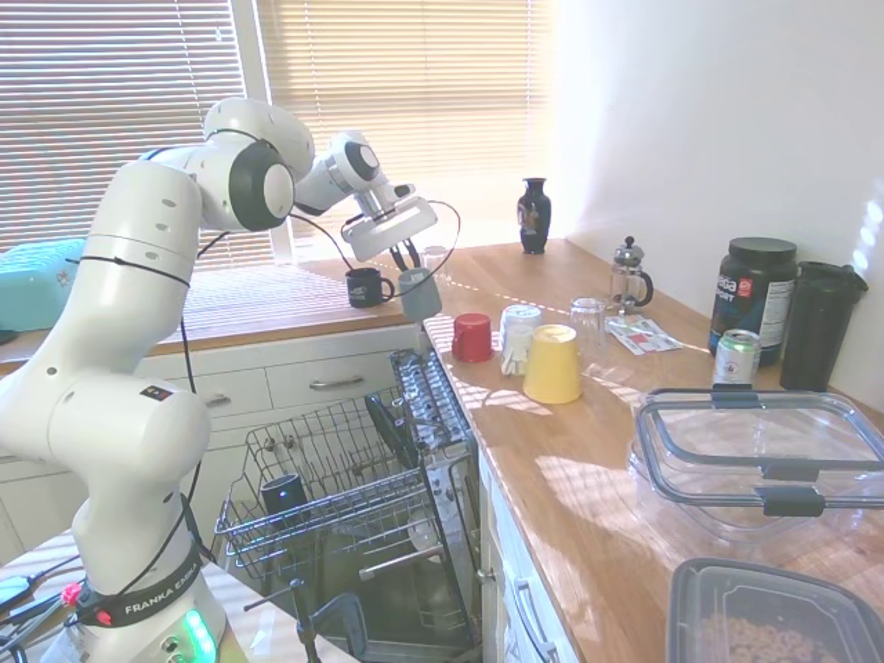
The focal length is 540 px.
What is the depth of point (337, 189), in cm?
105.0
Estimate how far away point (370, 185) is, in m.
1.12
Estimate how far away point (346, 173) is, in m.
1.03
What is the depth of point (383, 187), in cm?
112.9
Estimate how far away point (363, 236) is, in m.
1.17
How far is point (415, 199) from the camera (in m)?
1.15
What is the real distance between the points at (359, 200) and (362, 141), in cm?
12.0
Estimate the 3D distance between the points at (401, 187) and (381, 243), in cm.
12.7
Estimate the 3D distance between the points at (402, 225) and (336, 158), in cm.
20.6
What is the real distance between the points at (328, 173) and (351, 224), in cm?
16.0
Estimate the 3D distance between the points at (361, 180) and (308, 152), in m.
0.21
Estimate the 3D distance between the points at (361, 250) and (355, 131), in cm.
24.4
